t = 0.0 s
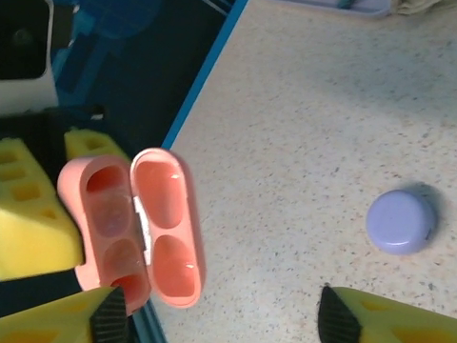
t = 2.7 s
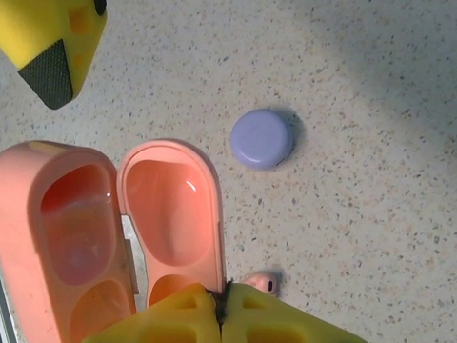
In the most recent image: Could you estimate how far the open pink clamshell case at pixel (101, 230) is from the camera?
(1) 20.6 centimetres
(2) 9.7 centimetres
2
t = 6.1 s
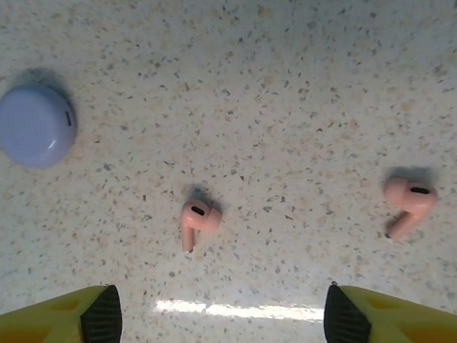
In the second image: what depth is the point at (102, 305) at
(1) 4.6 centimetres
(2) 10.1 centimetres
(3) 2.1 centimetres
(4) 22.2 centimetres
2
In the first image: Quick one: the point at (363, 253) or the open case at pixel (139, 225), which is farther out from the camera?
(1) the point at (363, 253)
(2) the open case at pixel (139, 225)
1
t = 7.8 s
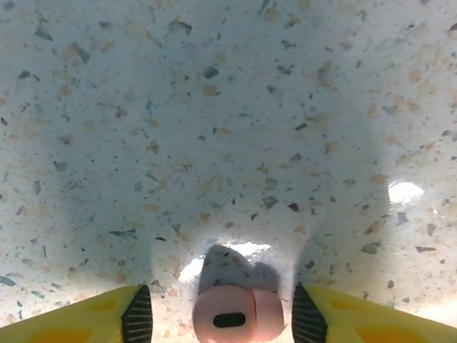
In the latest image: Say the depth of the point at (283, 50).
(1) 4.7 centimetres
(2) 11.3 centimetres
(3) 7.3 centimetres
3
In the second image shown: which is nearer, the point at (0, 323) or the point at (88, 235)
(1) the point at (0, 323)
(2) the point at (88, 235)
2
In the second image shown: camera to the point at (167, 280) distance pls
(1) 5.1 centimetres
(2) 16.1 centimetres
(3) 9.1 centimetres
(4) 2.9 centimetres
3
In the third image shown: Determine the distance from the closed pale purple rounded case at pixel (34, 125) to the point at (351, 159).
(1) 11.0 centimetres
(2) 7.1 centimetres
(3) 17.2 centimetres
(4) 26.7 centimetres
3
